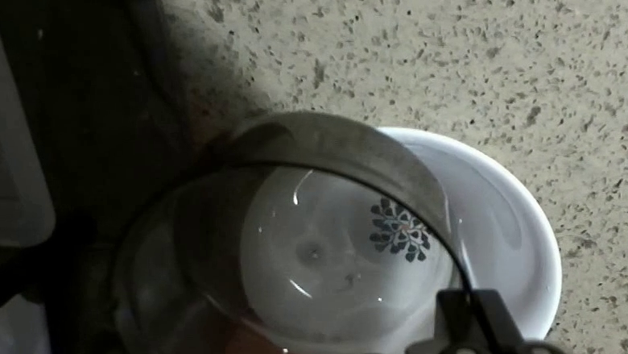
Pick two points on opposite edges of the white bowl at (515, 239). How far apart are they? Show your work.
True size ≈ 9.7 cm
Opposite edges: (439, 135), (553, 319)
Apparent size = √((553 − 439)² + (319 − 135)²) = 216 px
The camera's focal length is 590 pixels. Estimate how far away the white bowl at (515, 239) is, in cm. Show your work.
Distance from the camera = focal length × true size / apparent size = 590 × 9.7 / 216 = 26.5 cm
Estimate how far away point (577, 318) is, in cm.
33.9
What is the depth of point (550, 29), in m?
0.268
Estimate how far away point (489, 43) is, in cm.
27.5
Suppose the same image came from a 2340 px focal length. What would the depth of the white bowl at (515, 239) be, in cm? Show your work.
Distance from the camera = focal length × true size / apparent size = 2340 × 9.7 / 216 = 105.1 cm
